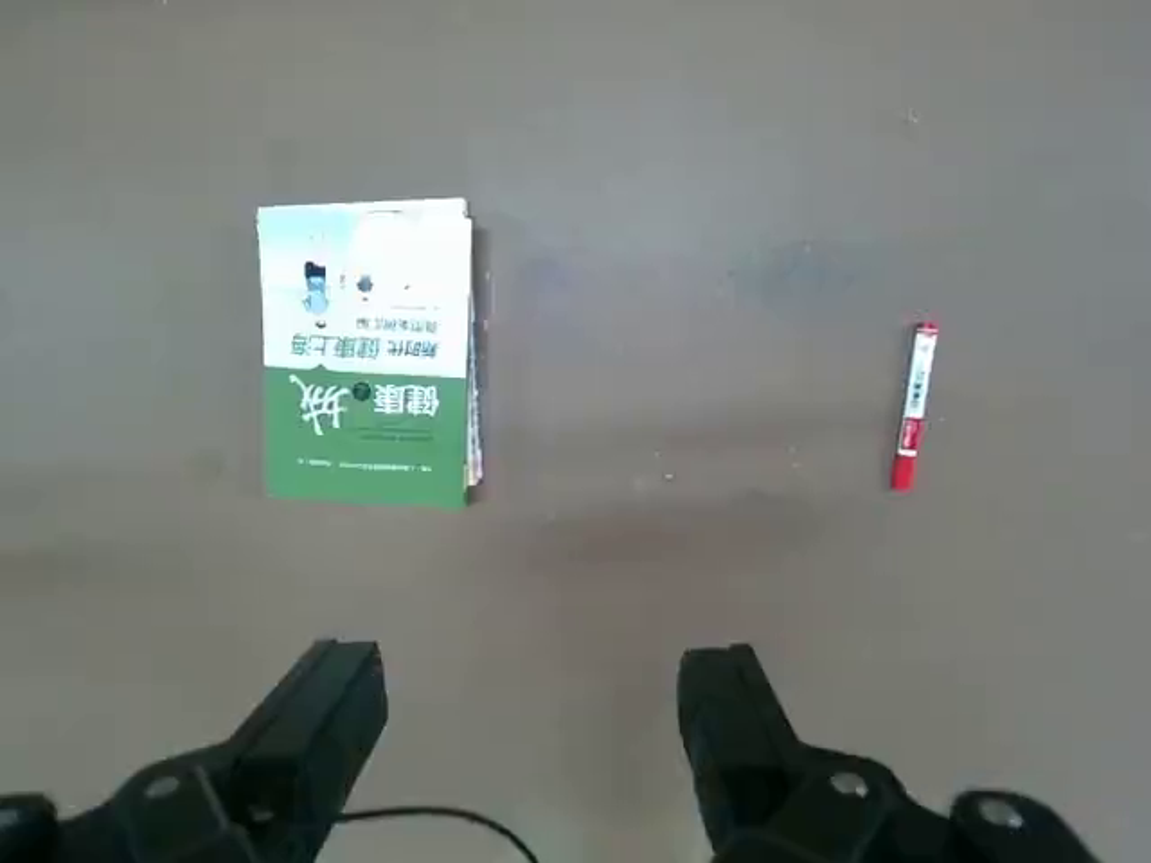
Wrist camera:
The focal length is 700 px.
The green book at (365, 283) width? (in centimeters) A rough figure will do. I'd say 17 centimeters.
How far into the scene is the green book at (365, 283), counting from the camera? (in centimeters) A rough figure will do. The camera is 56 centimeters from the green book at (365, 283).
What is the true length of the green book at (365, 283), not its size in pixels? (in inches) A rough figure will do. I'd guess 10 inches.
